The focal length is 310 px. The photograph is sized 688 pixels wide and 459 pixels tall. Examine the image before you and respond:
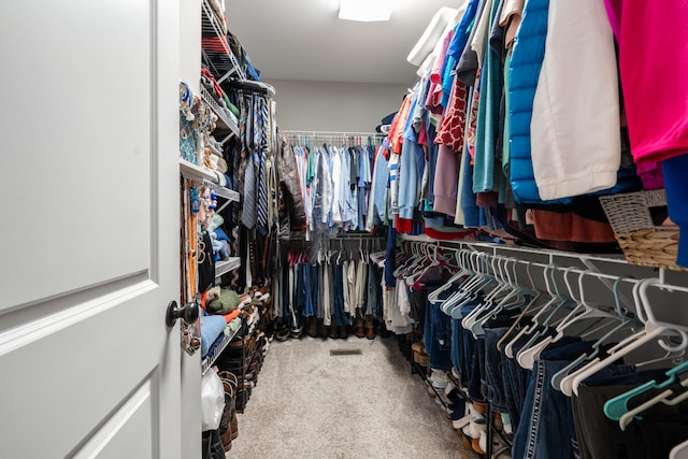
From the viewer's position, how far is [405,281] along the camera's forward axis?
2.13 meters

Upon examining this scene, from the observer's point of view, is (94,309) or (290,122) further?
(290,122)

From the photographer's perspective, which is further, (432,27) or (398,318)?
(398,318)

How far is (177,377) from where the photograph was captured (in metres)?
0.75

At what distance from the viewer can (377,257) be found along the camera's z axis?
3.01 m

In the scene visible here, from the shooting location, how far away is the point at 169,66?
2.30 ft

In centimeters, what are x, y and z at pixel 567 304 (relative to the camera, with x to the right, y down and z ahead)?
(79, 27, 110)

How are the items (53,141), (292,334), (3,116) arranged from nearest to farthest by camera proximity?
(3,116) < (53,141) < (292,334)

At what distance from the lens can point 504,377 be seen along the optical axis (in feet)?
3.50

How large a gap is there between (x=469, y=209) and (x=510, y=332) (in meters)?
0.47

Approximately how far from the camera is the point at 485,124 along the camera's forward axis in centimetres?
89

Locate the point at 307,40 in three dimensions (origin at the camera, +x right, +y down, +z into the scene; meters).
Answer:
(-0.31, -1.65, 2.70)

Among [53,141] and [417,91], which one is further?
[417,91]

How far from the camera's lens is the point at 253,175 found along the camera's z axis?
1.93 metres

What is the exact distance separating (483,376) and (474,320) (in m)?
0.21

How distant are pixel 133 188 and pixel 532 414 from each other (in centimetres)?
112

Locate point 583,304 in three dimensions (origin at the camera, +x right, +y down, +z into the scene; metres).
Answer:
(0.74, 0.23, 0.95)

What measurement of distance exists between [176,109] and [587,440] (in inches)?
46.2

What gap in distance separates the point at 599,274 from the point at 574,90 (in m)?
0.57

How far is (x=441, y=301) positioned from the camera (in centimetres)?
164

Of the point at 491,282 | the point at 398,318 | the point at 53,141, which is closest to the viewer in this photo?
the point at 53,141

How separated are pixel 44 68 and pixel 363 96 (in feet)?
11.5

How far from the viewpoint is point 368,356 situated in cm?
269
